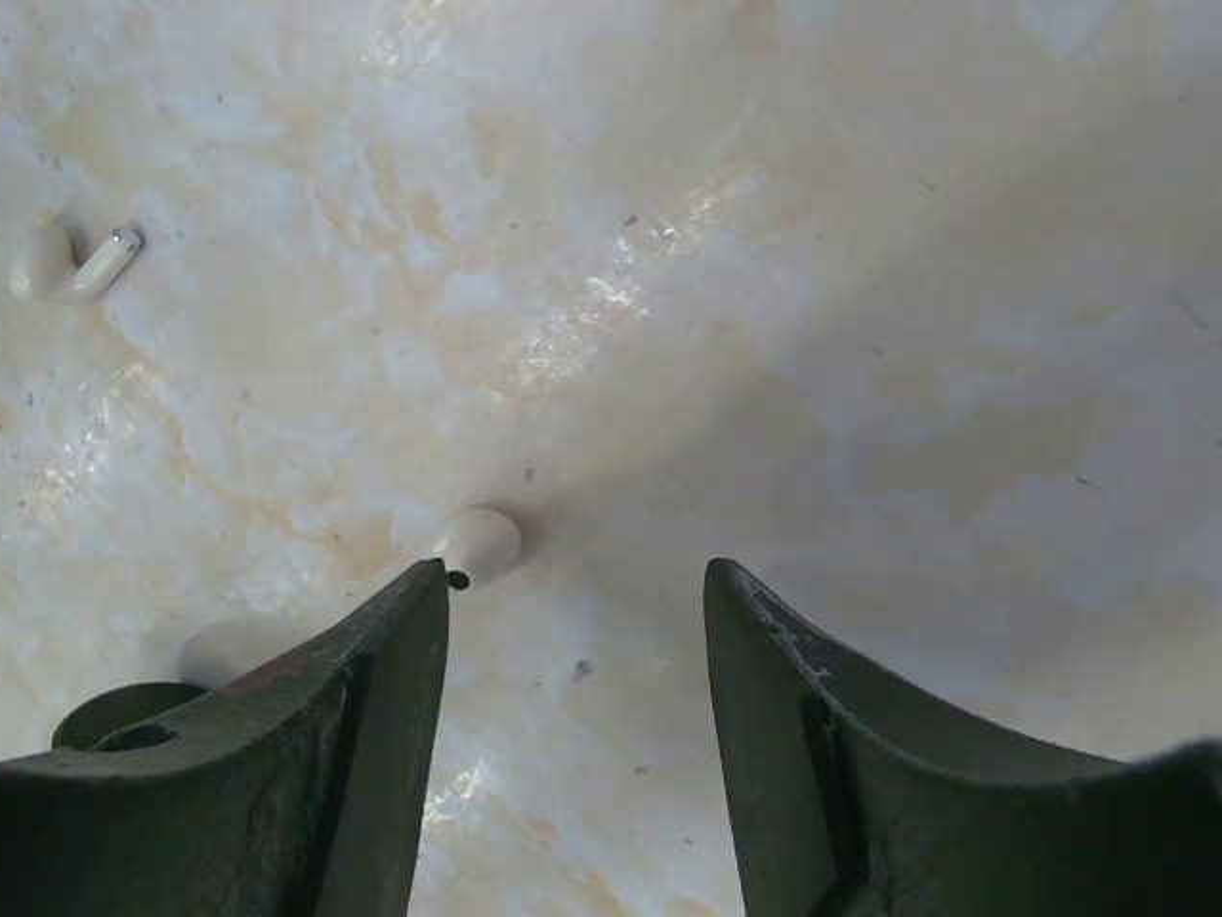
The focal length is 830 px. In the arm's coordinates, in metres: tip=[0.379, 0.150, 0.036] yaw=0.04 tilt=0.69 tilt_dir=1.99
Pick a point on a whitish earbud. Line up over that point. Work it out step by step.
Whitish earbud: pixel (482, 543)
Going straight down, the gripper lands at: (608, 542)
Error right in the picture ~ -0.026 m
Error up in the picture ~ -0.001 m
Picture right, in the arm's axes = (cos(yaw), sin(yaw)) = (cos(0.04), sin(0.04)) = (0.999, 0.040)
Picture up, in the arm's axes = (-sin(yaw), cos(yaw)) = (-0.040, 0.999)
Move = error right * picture right + error up * picture up = -0.026 * (0.999, 0.040) + (-0.001) * (-0.040, 0.999) = (-0.026, -0.002) m
Target = tip + move = (0.379, 0.150) + (-0.026, -0.002) = (0.353, 0.148) m
Length of the move = sqrt((-0.026)**2 + (-0.002)**2) = 0.026 m
Already lined up (within 0.02 m)? 0.026 >= 0.02, so no
